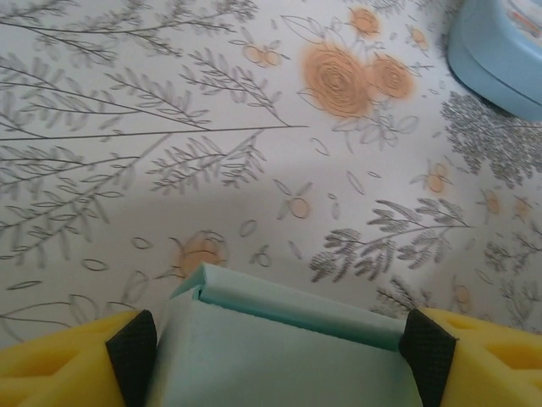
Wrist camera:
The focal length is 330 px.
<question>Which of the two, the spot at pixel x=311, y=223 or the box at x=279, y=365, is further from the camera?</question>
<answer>the spot at pixel x=311, y=223</answer>
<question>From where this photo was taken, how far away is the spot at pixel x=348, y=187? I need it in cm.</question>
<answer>15.8 cm</answer>
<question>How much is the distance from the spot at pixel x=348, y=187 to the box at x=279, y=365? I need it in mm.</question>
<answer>96 mm</answer>
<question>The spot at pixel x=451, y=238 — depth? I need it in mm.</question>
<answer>177 mm</answer>
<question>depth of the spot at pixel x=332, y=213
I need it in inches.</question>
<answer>5.9 in</answer>
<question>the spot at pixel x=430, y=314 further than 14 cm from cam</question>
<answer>no</answer>
